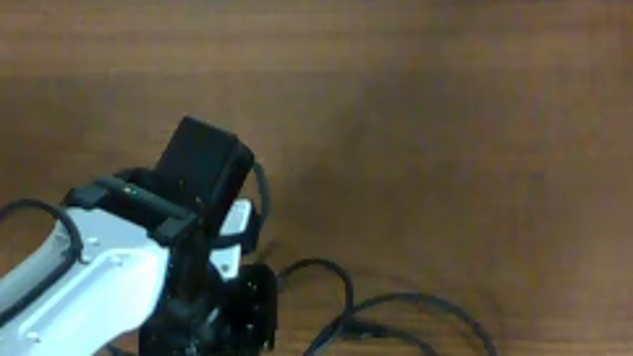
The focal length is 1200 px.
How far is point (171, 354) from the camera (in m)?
0.85
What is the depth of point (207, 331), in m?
0.81
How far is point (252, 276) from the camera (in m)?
0.85
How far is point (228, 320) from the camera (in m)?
0.82
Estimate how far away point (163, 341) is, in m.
0.86
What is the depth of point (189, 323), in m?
0.80
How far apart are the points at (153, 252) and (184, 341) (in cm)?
18.3
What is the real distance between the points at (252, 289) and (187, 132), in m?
0.14
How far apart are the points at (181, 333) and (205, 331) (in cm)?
1.7
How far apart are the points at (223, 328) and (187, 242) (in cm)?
15.0
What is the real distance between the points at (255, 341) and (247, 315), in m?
0.02
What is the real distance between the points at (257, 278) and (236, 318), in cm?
3.3
